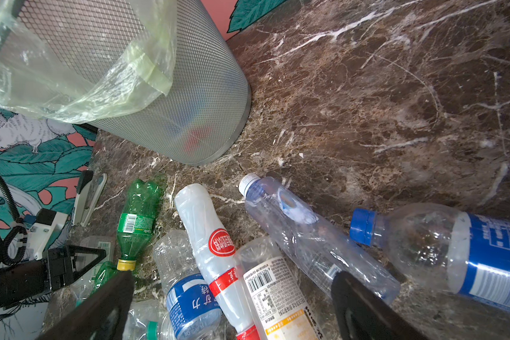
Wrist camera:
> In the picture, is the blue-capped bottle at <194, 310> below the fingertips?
Yes.
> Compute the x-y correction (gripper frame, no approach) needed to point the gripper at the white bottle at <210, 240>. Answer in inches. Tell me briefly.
You'd move 0.9 inches to the left and 4.3 inches down.
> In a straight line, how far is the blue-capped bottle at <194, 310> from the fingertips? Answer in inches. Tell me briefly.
About 7.2 inches.
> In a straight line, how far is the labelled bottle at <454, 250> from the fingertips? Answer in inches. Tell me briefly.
About 6.3 inches.
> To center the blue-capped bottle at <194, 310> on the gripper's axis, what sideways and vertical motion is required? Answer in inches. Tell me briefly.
You'd move 1.6 inches to the left and 6.3 inches down.
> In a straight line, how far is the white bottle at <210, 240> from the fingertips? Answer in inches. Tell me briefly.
About 6.8 inches.
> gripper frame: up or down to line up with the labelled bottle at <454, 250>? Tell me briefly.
It's down in the gripper's frame.
